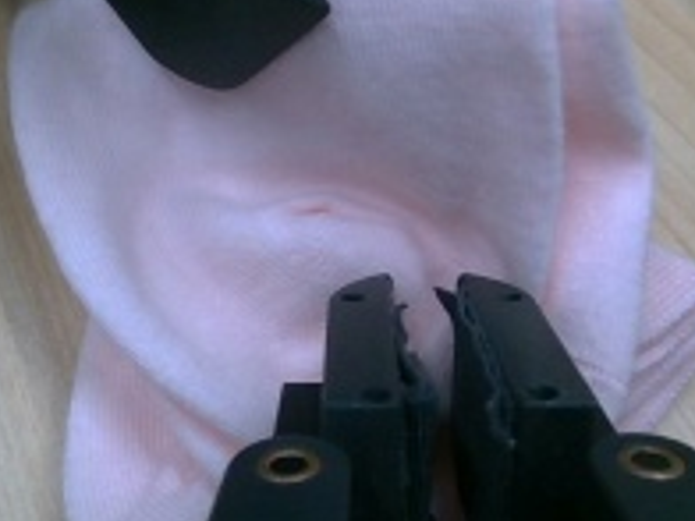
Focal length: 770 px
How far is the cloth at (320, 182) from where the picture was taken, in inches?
Approx. 3.8 inches
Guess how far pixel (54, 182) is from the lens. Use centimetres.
Approx. 10.1 centimetres
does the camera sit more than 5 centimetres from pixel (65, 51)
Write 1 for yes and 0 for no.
1
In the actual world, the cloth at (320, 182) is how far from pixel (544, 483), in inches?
Approx. 1.8 inches
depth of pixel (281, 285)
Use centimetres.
Approx. 9.6 centimetres
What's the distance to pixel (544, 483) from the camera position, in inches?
Approx. 2.7 inches
